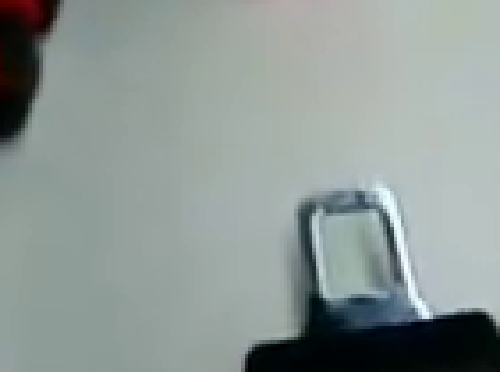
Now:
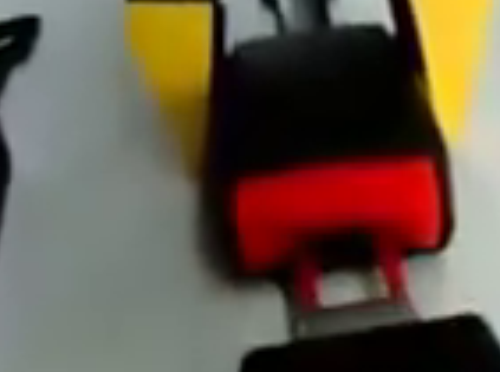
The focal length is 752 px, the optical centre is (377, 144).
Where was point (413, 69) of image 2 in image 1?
out of view
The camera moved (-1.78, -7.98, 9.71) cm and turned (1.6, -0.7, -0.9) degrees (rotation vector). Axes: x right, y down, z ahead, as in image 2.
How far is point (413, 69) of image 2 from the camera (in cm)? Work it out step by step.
Match in image 1: out of view, so can't triangulate
Estimated depth ≈ 17.7 cm
